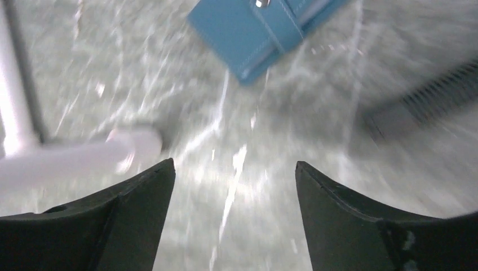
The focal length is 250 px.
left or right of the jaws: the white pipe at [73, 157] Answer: left
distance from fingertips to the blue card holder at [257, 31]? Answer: 112 mm
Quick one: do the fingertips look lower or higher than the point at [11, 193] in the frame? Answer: higher
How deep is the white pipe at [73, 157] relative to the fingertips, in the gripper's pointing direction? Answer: 20 mm
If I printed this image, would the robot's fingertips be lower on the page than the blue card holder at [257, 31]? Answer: yes
